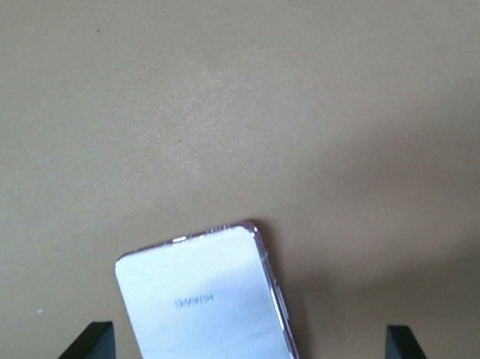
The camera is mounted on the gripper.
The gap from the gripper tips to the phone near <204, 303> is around 0.060 m.
